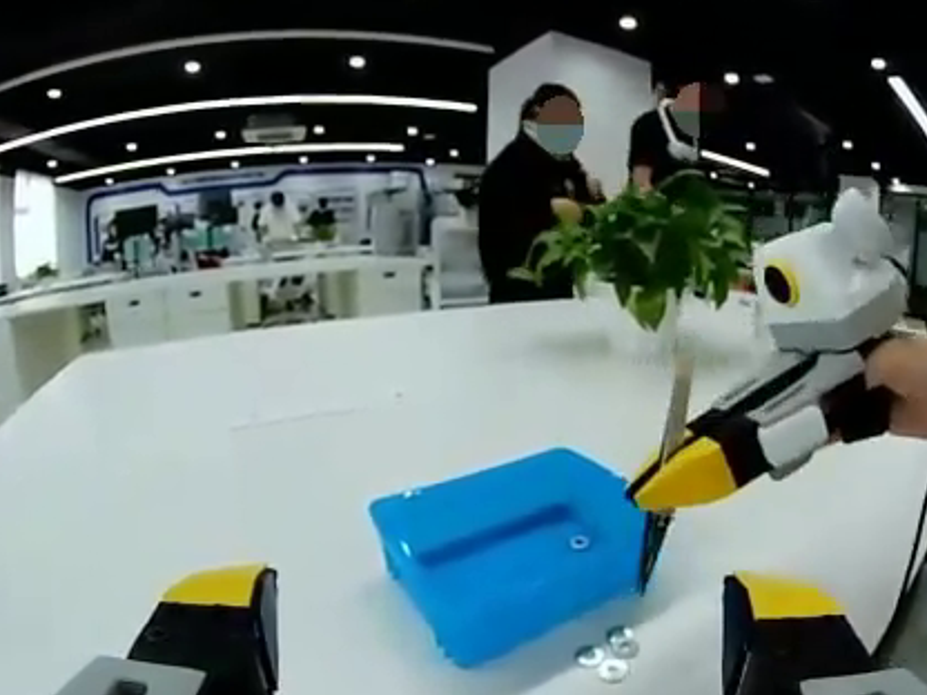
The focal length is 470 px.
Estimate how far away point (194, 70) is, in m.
2.884
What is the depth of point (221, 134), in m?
4.249
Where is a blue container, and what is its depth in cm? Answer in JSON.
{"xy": [513, 553], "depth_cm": 31.5}
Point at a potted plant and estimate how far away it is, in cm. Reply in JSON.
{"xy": [647, 246], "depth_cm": 69.0}
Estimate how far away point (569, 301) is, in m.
1.383
